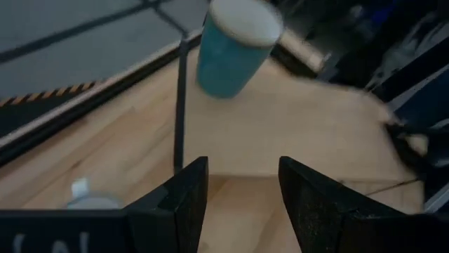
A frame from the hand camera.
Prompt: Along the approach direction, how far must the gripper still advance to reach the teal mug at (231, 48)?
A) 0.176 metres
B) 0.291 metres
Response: A) 0.176 metres

